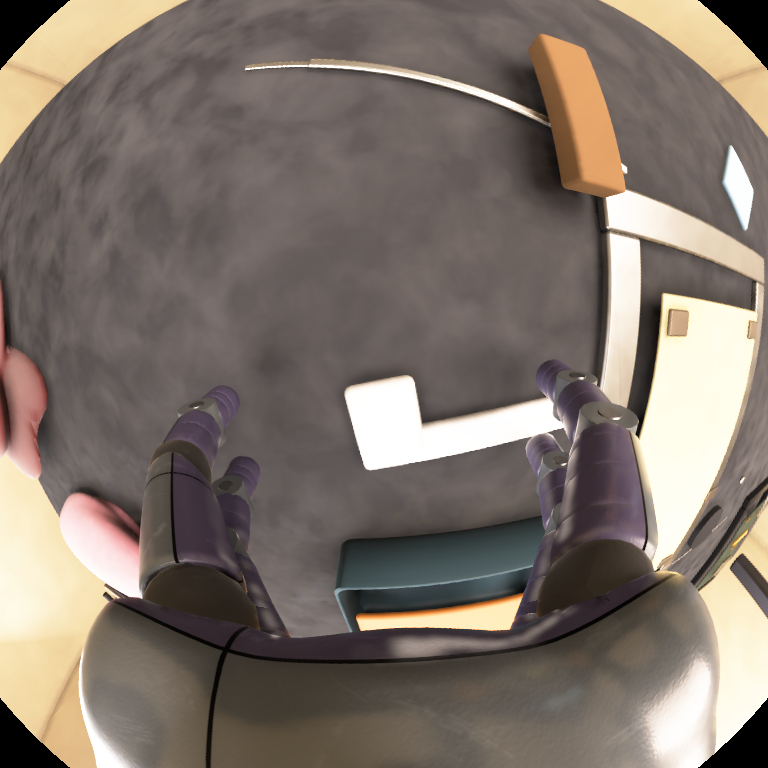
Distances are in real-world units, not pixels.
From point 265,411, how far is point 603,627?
18.7 centimetres

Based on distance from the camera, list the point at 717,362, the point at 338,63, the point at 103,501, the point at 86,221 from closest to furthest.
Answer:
the point at 338,63 < the point at 86,221 < the point at 717,362 < the point at 103,501

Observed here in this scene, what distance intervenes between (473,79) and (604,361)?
0.200 m

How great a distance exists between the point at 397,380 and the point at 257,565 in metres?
0.227

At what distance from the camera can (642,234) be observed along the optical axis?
0.421 feet

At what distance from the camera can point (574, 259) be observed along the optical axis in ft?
0.480

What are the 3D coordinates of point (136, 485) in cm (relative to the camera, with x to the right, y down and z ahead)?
(-23.5, 9.6, 20.4)

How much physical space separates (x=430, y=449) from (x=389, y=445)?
0.084 ft

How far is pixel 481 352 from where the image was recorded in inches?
6.54

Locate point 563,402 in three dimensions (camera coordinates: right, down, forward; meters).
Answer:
(0.070, 0.007, 0.103)

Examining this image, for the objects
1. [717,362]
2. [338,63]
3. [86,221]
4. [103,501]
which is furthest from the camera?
[103,501]

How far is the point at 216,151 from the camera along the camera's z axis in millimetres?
123

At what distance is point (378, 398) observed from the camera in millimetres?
164

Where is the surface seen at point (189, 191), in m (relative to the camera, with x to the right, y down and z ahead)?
(-0.120, -0.119, 0.130)

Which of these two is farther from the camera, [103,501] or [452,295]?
[103,501]

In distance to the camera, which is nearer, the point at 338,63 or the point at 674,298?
the point at 338,63

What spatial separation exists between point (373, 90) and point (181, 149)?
127mm

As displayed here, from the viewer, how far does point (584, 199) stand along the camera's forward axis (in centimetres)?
13.3

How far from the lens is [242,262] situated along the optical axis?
148 millimetres

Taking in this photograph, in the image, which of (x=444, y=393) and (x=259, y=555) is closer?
(x=444, y=393)

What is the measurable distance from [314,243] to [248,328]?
0.062 metres

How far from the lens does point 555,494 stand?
0.353ft

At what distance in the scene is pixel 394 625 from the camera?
158 mm
